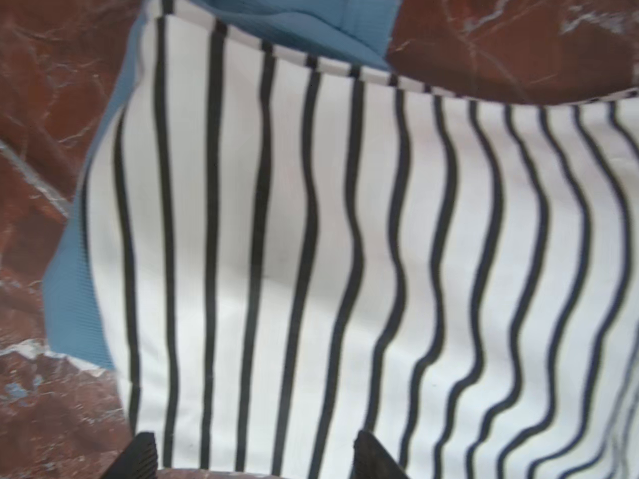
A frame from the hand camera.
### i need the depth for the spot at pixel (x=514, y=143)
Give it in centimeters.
17.5 centimeters

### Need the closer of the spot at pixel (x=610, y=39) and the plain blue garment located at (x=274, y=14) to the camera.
the plain blue garment located at (x=274, y=14)

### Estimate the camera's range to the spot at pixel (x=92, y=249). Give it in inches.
5.3 inches

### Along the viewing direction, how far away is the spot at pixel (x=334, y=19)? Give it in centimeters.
15.0 centimeters

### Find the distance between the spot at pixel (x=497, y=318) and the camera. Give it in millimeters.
168 millimeters

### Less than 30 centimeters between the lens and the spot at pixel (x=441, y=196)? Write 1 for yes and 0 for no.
1

